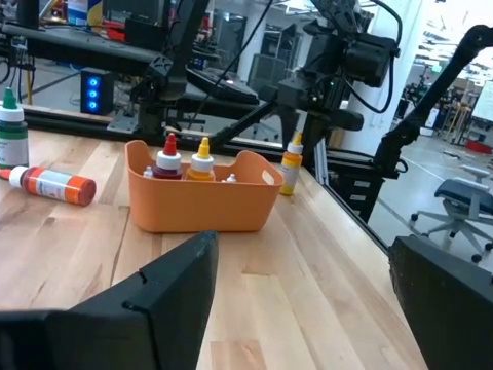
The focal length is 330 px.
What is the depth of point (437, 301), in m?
0.081
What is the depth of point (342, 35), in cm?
51.9
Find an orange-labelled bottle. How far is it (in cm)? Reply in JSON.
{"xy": [67, 188], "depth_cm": 42.5}
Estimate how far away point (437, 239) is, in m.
2.180
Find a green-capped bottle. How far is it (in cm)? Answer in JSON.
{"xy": [10, 126], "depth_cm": 44.3}
